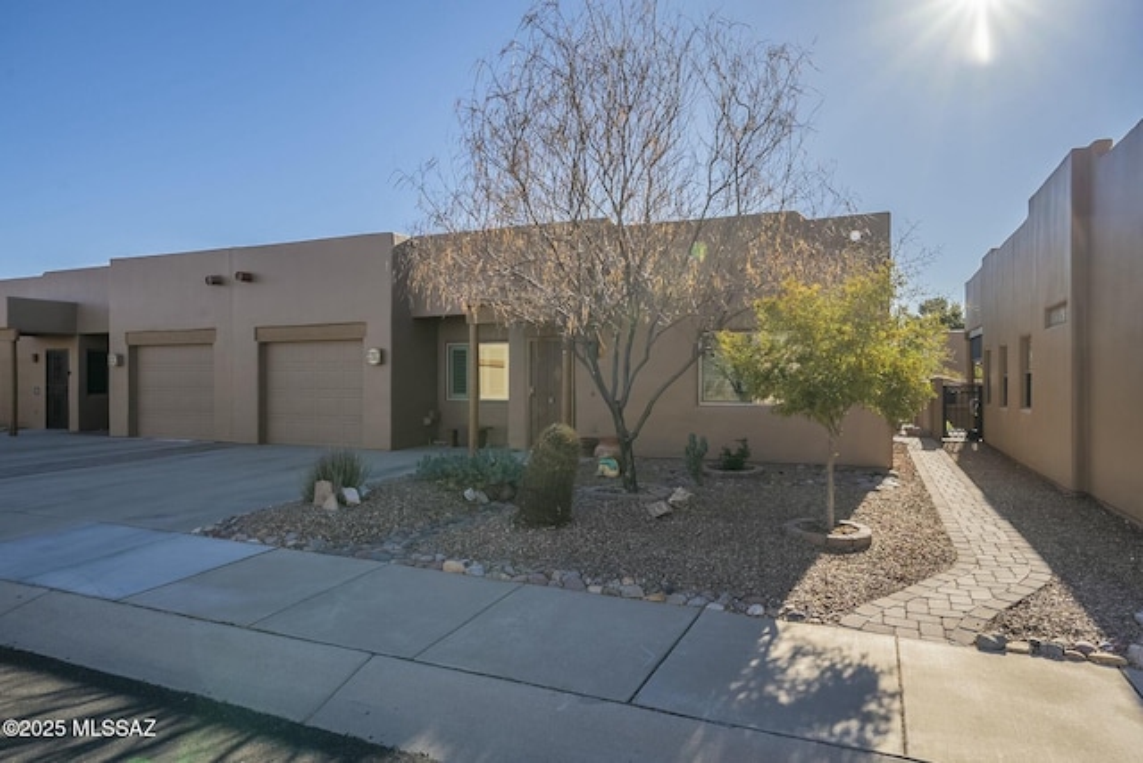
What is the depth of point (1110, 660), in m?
4.348
